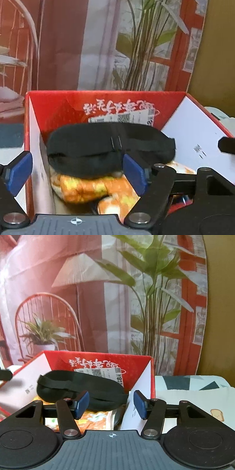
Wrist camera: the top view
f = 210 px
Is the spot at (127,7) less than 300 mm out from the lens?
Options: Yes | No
No
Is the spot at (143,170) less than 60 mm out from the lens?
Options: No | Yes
No
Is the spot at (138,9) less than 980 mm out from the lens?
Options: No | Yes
Yes
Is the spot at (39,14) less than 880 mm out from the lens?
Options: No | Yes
Yes
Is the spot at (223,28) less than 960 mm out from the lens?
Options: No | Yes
Yes
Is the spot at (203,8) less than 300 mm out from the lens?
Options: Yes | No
No
